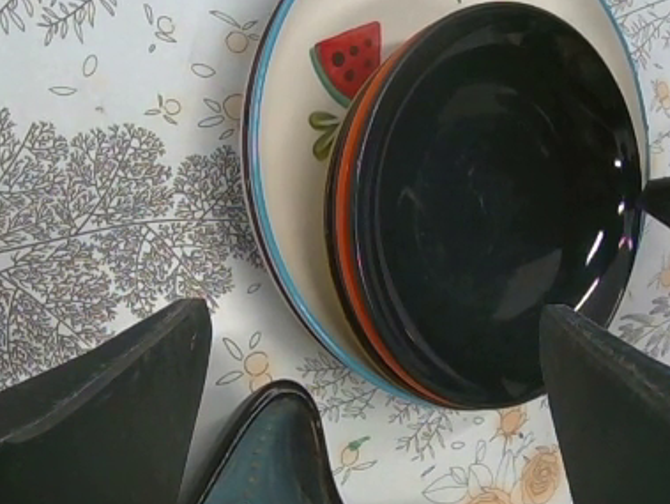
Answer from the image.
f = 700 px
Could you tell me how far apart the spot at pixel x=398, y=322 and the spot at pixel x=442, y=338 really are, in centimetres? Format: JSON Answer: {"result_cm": 2.5}
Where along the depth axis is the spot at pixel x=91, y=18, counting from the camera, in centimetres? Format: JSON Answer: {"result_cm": 23.2}
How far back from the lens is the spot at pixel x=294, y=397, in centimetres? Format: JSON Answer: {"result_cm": 23.0}
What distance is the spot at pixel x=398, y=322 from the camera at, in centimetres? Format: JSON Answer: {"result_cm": 22.9}
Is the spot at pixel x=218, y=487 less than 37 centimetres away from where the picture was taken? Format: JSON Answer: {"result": true}
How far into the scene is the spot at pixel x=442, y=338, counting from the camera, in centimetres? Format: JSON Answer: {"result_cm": 24.6}
